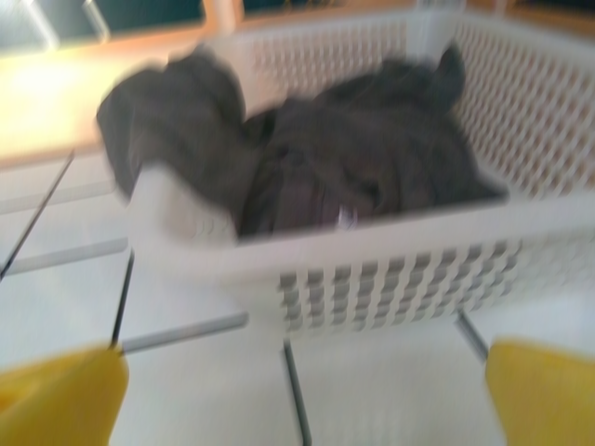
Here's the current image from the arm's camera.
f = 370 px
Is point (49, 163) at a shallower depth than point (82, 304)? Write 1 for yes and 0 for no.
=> 0
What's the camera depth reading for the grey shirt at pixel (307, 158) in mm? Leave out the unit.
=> 234
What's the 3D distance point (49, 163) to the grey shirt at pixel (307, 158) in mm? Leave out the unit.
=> 354
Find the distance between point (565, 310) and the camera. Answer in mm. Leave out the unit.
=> 203
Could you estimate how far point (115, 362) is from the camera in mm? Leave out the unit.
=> 90
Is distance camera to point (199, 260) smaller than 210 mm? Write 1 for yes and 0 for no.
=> 1
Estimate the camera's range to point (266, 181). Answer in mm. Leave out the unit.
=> 211
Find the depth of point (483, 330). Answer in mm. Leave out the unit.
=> 199
